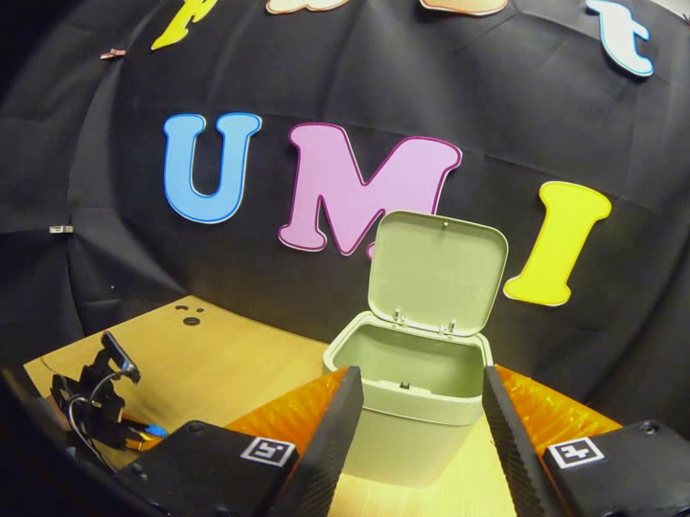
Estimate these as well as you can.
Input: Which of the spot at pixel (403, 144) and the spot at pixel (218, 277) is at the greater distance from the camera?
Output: spot at pixel (218, 277)
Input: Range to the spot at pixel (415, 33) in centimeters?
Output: 45.3
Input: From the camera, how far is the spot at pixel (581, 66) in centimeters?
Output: 35.0
